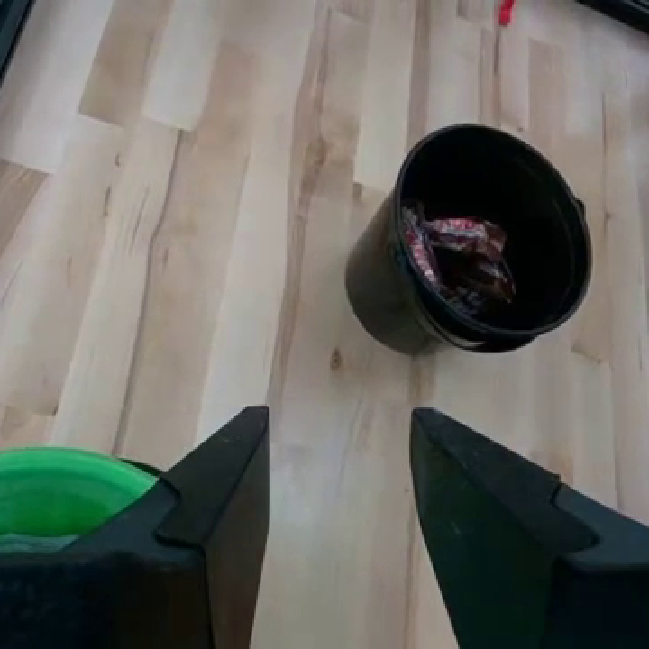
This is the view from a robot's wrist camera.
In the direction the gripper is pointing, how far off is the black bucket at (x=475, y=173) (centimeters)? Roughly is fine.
34 centimeters.

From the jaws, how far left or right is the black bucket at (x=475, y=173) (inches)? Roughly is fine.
From here, 5 inches to the right.

